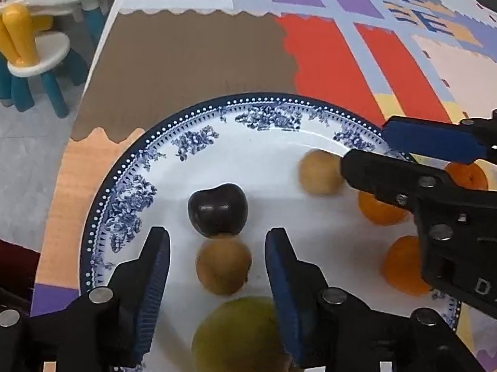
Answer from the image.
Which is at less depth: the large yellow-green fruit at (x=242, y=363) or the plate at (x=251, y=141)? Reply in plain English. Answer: The large yellow-green fruit is nearer.
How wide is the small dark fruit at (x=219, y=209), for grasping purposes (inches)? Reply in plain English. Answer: Roughly 1.1 inches.
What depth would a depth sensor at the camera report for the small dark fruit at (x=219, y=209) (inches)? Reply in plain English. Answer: About 5.9 inches.
